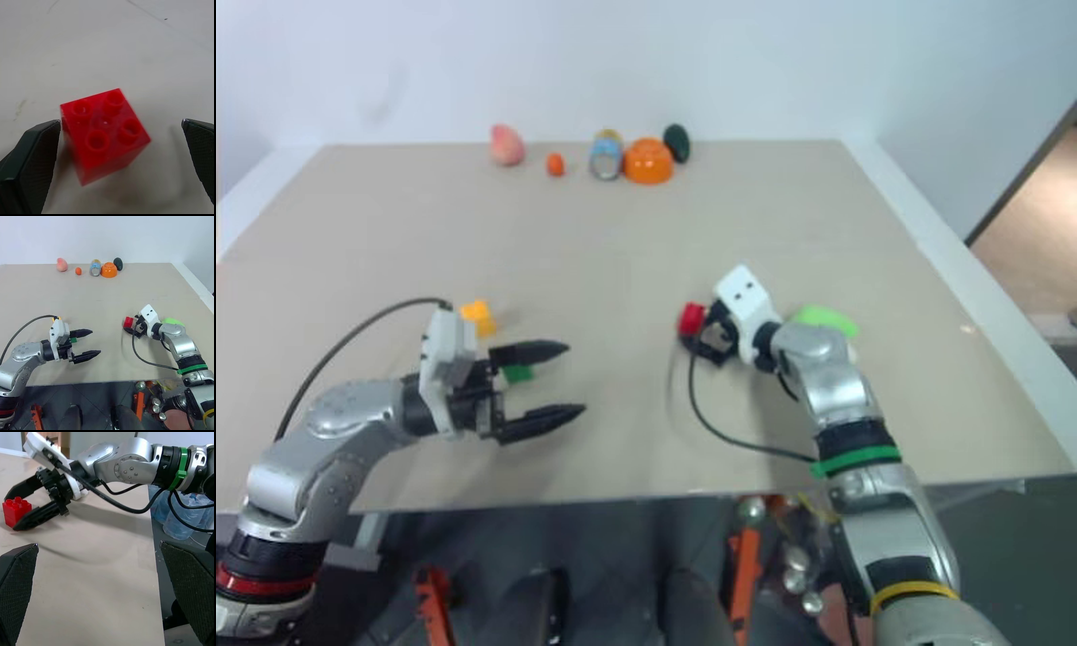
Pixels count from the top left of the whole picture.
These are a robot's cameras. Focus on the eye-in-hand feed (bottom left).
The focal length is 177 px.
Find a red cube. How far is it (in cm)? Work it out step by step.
Position in the image: (16, 512)
Edges: (4, 518), (24, 499)
Apparent size = sqrt((24 - 4)^2 + (518 - 499)^2) = 28 px
Physical size: about 4.1 cm
Depth = focal length * physical size / apparent size = 177 * 4.1 / 28 = 25.9 cm
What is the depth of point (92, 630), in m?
0.160
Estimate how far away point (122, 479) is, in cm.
27.5
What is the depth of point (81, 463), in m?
0.270
